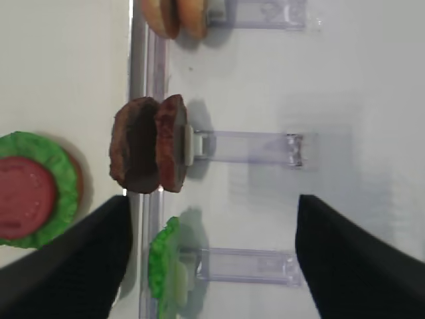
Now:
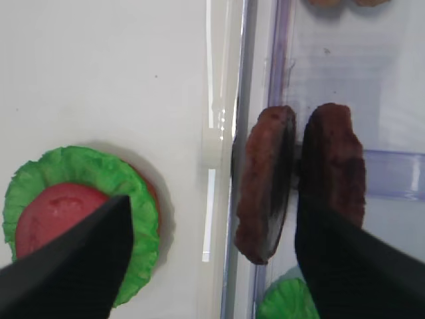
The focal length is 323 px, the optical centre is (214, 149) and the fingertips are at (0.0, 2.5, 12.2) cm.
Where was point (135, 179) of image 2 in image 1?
[61, 153]
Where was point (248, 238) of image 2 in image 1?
[115, 168]
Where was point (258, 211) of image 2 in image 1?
[118, 149]
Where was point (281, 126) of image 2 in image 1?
[137, 106]
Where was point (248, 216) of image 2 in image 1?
[113, 153]
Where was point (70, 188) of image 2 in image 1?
[16, 160]
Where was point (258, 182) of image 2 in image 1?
[117, 132]
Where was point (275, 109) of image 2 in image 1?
[137, 98]
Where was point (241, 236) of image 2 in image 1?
[112, 167]
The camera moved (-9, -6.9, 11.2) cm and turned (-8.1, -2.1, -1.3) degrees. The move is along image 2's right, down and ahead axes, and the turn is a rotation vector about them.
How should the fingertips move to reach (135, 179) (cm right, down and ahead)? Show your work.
Match in image 1: (61, 153)
Lens distortion: small
Without the rotation = (61, 153) rotated by (8.1, 2.1, 1.3) degrees = (74, 104)
Disparity in y = 104 - 179 = -75 px
Pixels from centre = 104 - 149 = -45 px
Depth = (focal length * move down - pixels from centre * move ahead) / disparity = (323 * (-6.9) - (-45) * 11.2) / (-75) = (-2228.7 - (-504)) / (-75) = -1724.7 / (-75) = 23.0 cm
Right of the camera = (x - centre x) * depth / focal length = (135 - 214) * 23.0 / 323 = -5.6 cm
Down from the camera = (y - centre y) * depth / focal length = (179 - 149) * 23.0 / 323 = 2.1 cm
From the fingertips = (right, down, depth) - fingertips = (-5.6, 2.1, 23.0) - (0.0, 2.5, 12.2) = (-5.6, -0.4, 10.8) cm
If I closed now, would that point be between the fingertips? no
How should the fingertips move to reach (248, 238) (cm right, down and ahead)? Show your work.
Match in image 1: (115, 168)
Lens distortion: small
Without the rotation = (115, 168) rotated by (8.1, 2.1, 1.3) degrees = (128, 120)
Disparity in x = 128 - 248 = -120 px
Pixels from centre = 128 - 214 = -86 px
Depth = (focal length * move right - pixels from centre * move ahead) / disparity = (323 * (-9) - (-86) * 11.2) / (-120) = (-2907 - (-963.2)) / (-120) = -1943.8 / (-120) = 16.2 cm
Right of the camera = (x - centre x) * depth / focal length = (248 - 214) * 16.2 / 323 = 1.7 cm
Down from the camera = (y - centre y) * depth / focal length = (238 - 149) * 16.2 / 323 = 4.5 cm
From the fingertips = (right, down, depth) - fingertips = (1.7, 4.5, 16.2) - (0.0, 2.5, 12.2) = (1.7, 2.0, 4.0) cm
If I closed now, would that point be between the fingertips? no
